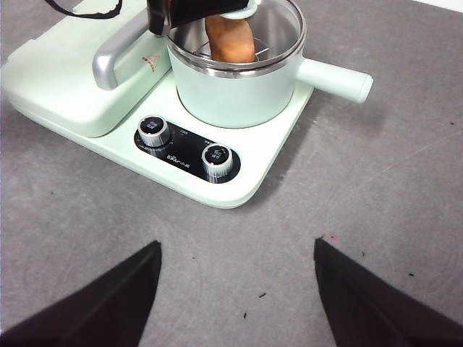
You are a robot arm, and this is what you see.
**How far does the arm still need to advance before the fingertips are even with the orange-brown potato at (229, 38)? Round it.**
The orange-brown potato at (229, 38) is 0.28 m ahead.

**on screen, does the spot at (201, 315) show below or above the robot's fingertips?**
In the photo, the spot at (201, 315) is below the robot's fingertips.

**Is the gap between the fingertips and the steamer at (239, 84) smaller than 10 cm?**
No

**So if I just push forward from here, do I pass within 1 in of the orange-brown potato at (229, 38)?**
No

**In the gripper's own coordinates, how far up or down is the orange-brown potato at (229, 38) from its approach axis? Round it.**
Shift 0.08 m up.

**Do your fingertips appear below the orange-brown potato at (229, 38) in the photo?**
Yes.

